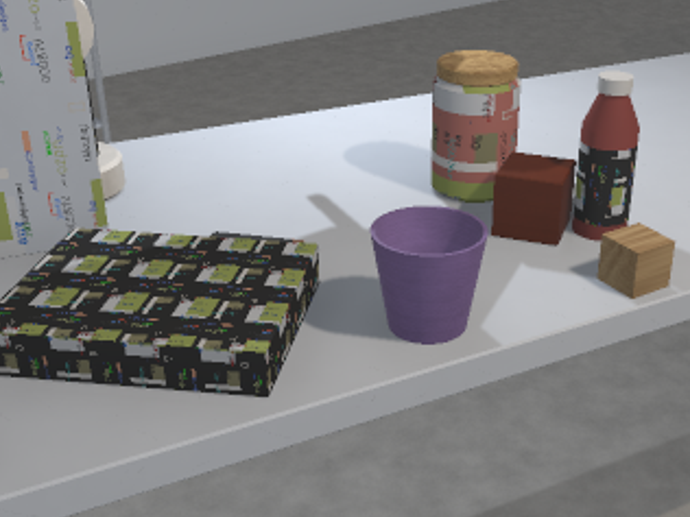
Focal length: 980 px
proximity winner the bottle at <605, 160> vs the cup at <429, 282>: the cup
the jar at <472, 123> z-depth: 0.908 m
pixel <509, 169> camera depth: 0.865 m
